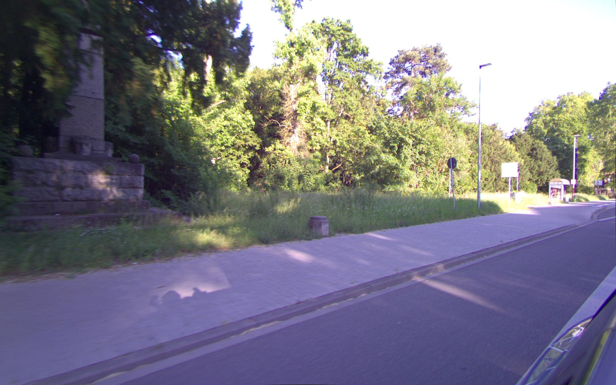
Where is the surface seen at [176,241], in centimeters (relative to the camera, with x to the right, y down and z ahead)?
(-263, 104, 657)

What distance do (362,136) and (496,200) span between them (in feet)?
67.4

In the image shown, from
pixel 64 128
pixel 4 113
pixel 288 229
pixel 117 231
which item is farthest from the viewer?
pixel 4 113

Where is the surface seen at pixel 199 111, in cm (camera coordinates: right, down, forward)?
(-185, -133, 564)

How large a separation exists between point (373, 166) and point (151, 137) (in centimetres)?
2590

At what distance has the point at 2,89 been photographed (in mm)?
12675

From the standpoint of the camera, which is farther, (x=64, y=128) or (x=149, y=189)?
(x=149, y=189)

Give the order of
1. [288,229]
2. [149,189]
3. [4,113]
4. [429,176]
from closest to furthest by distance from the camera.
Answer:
[288,229]
[4,113]
[149,189]
[429,176]

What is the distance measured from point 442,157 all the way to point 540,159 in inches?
2325

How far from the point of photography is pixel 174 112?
1213 cm

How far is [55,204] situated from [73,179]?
2.57 feet

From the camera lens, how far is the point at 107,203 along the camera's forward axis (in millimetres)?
9224

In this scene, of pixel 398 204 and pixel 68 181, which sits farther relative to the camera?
pixel 398 204

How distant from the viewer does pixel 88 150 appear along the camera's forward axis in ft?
31.6

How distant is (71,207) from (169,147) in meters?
4.14

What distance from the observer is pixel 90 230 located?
7409 mm

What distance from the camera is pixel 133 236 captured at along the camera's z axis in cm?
659

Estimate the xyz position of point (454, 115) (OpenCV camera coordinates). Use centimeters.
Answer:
(1929, -904, 4088)

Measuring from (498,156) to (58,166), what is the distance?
261ft

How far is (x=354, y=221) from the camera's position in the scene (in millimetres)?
10114

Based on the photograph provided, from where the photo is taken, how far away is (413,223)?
40.4 ft

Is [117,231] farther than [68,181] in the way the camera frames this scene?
No

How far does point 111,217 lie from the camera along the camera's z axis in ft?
28.3
